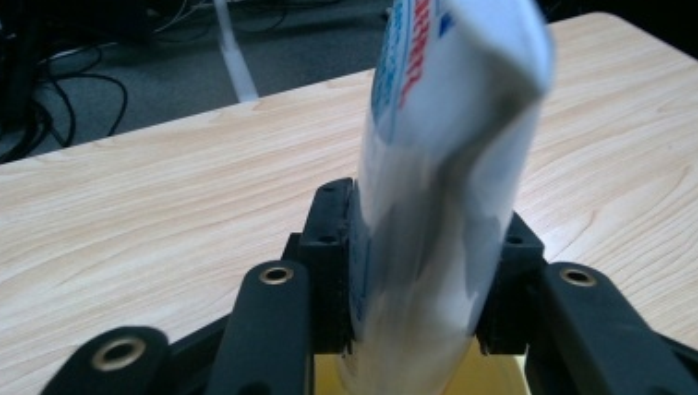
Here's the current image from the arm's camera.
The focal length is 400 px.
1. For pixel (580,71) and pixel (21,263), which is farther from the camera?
Pixel (580,71)
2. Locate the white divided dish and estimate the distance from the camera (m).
No white divided dish in view, so I can't say.
